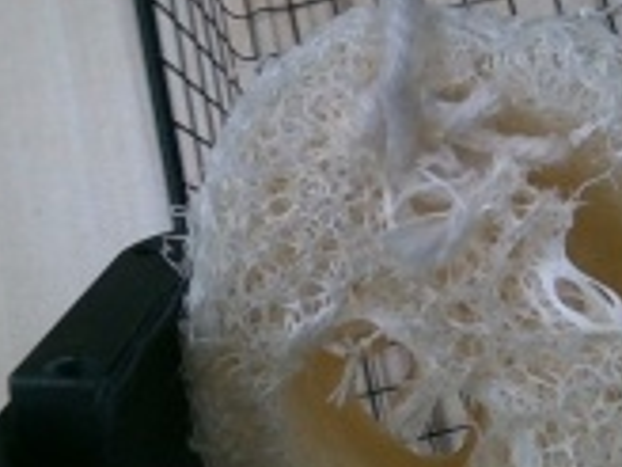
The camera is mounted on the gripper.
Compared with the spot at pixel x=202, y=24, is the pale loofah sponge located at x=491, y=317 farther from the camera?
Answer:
No
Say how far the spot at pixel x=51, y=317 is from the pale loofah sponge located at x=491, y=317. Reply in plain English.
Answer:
Between the spot at pixel x=51, y=317 and the pale loofah sponge located at x=491, y=317, the distance is 20.8 cm.
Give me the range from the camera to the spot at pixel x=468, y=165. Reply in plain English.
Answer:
The camera is separated from the spot at pixel x=468, y=165 by 6.5 cm.
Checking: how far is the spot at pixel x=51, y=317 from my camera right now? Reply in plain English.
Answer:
The z-distance from the camera to the spot at pixel x=51, y=317 is 25.2 cm.
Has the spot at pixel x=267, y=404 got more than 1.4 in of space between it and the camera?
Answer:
Yes
